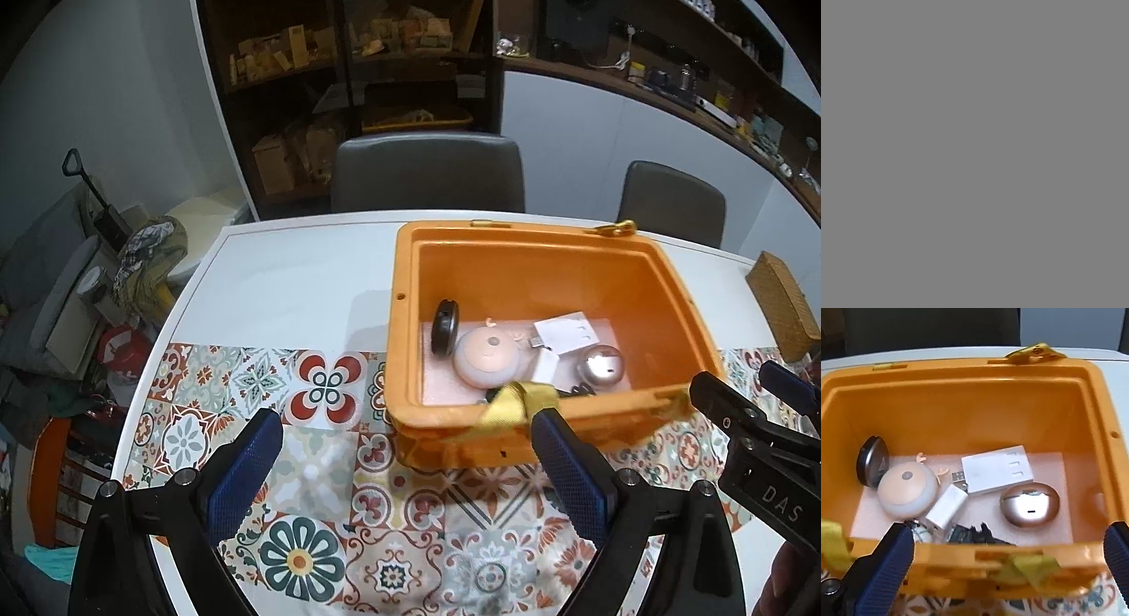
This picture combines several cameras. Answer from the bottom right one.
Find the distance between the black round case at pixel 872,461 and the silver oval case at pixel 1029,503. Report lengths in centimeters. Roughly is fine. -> 18 cm
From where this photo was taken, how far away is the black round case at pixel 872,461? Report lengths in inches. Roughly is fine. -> 12 in
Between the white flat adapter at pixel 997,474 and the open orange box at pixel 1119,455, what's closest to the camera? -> The open orange box
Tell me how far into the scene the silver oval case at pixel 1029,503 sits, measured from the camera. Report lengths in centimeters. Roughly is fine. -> 30 cm
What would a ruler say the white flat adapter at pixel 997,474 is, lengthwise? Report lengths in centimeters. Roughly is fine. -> 8 cm
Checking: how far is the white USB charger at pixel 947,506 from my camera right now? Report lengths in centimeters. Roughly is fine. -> 29 cm
